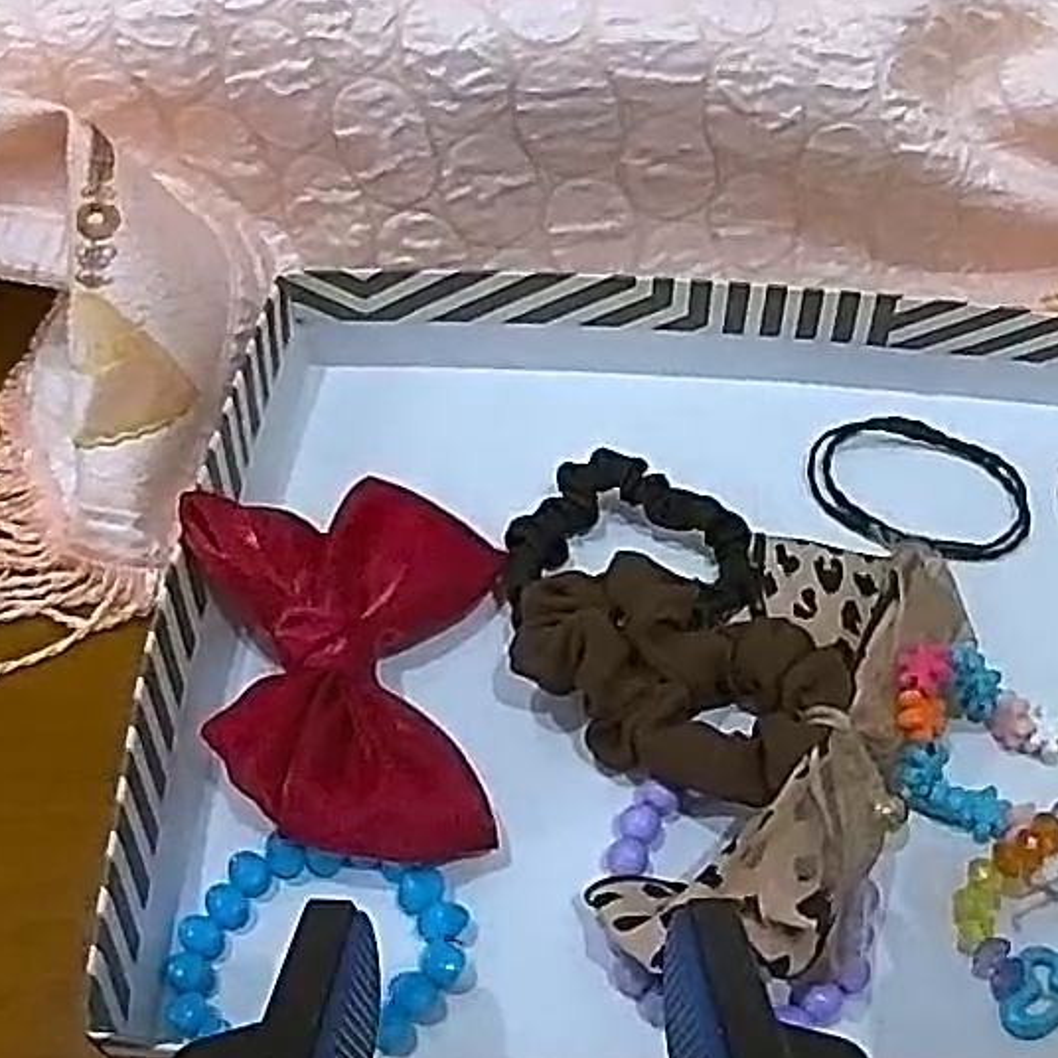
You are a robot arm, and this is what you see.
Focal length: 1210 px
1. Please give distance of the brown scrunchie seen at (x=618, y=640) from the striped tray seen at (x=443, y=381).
around 12.8 cm
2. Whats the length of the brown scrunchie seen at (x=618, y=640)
around 7.6 cm
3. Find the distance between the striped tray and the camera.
around 36.2 cm
